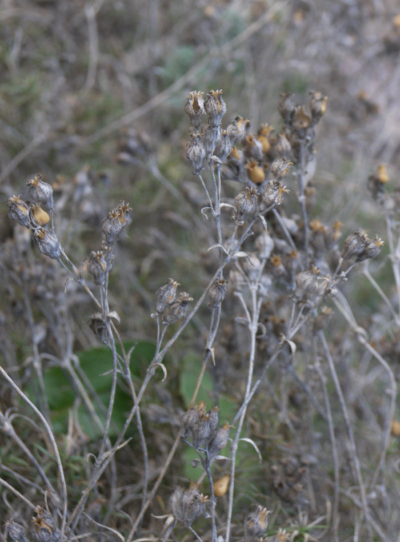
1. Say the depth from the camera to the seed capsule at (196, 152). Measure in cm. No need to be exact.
23 cm
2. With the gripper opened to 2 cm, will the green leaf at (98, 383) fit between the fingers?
no
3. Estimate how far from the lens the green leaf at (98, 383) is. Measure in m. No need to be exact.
0.32 m
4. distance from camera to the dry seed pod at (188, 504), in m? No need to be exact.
0.22 m
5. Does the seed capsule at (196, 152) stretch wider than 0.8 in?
no
